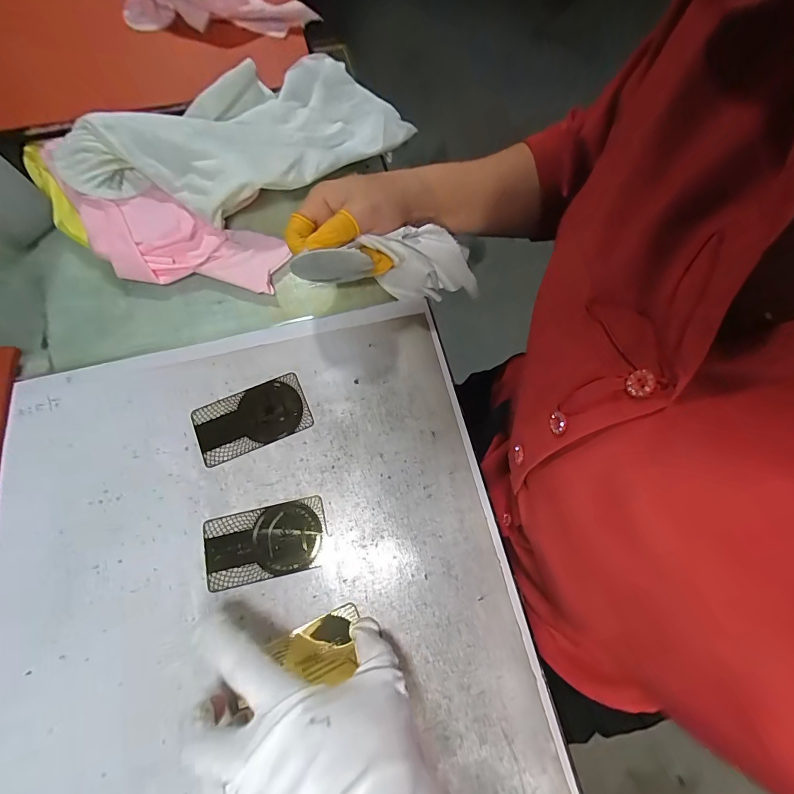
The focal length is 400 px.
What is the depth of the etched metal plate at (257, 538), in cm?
28.8
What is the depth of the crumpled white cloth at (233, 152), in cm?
36.4
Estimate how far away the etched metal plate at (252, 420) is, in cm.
31.6
